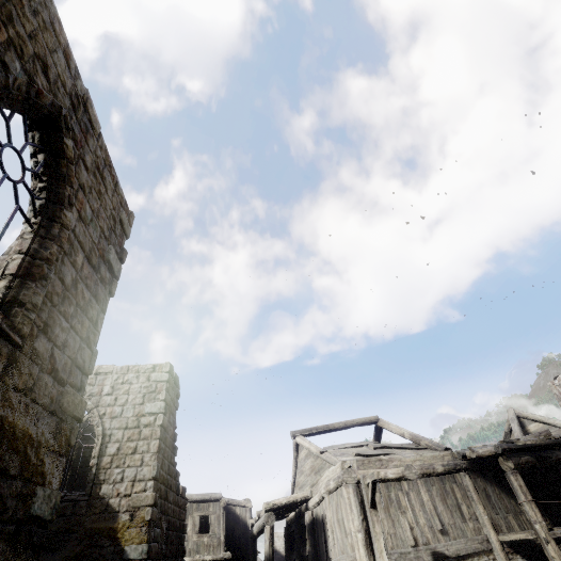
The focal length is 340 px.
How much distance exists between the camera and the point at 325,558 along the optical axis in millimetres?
13082

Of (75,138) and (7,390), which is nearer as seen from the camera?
(7,390)

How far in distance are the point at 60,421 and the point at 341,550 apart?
1199 cm

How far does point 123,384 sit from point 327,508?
9467mm

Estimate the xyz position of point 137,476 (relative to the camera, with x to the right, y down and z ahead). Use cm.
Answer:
(-469, 637, 1066)

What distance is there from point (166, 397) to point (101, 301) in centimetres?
743

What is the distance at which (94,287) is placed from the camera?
5938 mm

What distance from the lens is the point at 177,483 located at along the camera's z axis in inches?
532

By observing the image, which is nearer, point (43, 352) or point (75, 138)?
point (43, 352)

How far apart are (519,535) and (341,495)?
5.81 metres

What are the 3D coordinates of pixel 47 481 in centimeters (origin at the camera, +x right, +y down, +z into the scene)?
(-308, 265, 428)

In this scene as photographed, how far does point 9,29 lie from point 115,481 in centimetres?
1163

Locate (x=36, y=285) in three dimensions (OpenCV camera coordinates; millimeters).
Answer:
(-3114, 70, 4250)

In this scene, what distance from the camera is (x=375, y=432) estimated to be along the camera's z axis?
1897 cm

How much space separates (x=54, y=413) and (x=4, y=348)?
1407 millimetres

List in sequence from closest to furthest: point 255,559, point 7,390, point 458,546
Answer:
point 7,390 < point 458,546 < point 255,559

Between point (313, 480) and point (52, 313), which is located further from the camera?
point (313, 480)

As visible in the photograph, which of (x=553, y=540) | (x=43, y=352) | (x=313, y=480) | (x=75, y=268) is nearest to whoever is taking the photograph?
(x=43, y=352)

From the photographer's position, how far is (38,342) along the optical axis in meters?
4.26

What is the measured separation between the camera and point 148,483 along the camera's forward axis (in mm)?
10542

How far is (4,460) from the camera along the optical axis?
11.6 feet

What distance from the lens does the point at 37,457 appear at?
4.10m

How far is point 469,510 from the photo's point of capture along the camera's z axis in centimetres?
1252
